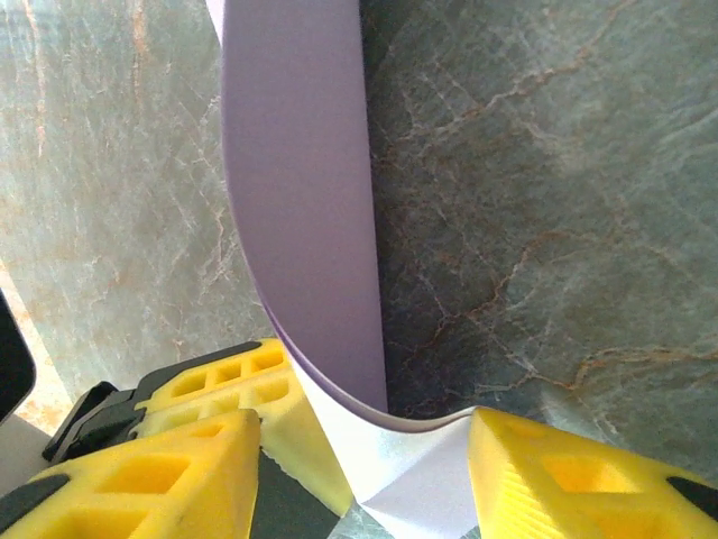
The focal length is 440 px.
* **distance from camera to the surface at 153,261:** 0.219 m
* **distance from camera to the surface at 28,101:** 0.264 m
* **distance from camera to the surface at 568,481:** 0.073 m
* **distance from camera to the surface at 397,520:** 0.107 m
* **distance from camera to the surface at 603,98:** 0.071 m
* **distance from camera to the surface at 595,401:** 0.089 m
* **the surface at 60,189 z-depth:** 0.282 m
